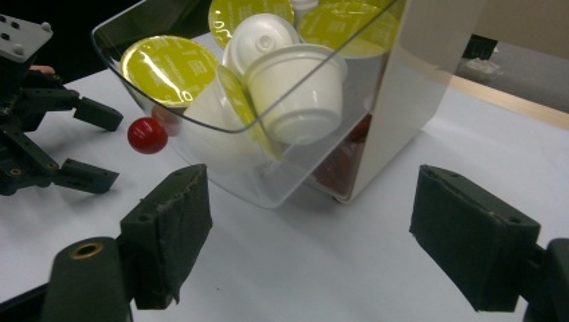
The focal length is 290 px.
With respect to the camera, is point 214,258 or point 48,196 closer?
point 214,258

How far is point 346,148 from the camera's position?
0.618 ft

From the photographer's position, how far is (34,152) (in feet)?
0.685

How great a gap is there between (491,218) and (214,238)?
192 millimetres

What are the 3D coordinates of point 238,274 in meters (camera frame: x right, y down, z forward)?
(-0.032, 0.079, 0.203)

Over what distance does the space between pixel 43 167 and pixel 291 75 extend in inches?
7.72

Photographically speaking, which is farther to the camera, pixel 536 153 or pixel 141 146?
pixel 536 153

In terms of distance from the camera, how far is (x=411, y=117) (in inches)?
9.13

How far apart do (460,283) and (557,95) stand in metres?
2.167

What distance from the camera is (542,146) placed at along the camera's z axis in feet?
0.986

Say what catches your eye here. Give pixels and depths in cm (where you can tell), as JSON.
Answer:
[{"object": "pulled-out clear drawer", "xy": [269, 181]}, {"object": "red knob", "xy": [145, 134], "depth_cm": 12.9}]

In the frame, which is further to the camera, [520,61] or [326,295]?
[520,61]

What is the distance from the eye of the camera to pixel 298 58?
0.422 ft

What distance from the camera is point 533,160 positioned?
286 mm

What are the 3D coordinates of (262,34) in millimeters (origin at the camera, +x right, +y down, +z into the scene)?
(-11, -62, 143)

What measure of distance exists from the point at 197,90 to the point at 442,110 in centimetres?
29.9

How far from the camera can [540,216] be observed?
0.785ft

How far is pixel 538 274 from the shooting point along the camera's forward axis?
62mm
